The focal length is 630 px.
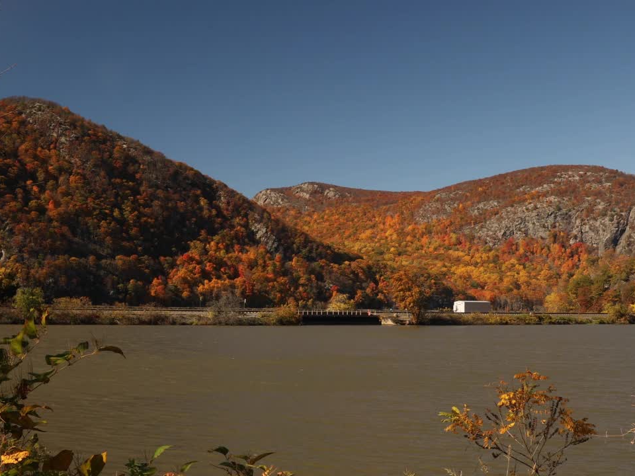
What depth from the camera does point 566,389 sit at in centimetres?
2290

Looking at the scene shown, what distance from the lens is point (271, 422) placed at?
16.3 metres

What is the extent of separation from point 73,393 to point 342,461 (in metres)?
11.8

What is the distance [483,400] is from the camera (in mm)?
19877

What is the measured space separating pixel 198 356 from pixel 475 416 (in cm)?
3030

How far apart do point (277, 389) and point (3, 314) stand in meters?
49.1

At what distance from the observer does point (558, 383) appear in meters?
24.3

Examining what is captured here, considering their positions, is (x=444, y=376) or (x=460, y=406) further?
(x=444, y=376)

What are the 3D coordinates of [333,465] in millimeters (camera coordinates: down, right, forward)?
(4355, 309, 12025)

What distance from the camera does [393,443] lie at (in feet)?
45.3

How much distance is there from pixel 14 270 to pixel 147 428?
71398 millimetres

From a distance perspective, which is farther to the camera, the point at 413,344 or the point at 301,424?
the point at 413,344

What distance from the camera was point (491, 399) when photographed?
65.8ft

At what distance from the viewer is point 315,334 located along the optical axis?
62.2 m

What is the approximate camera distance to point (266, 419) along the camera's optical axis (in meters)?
16.7

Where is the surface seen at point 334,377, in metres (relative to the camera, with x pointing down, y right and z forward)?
(5.93, 0.72, 26.79)

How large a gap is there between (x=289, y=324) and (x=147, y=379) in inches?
2142

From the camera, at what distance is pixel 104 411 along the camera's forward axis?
56.7 feet

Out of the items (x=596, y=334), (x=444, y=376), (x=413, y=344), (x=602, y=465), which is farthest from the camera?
(x=596, y=334)

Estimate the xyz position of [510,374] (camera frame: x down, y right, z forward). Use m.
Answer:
(5.84, 8.26, 26.93)

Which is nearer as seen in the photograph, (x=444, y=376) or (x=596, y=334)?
(x=444, y=376)

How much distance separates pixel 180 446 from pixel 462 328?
69246 millimetres

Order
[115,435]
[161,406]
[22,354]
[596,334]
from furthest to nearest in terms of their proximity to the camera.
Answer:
[596,334] → [161,406] → [115,435] → [22,354]
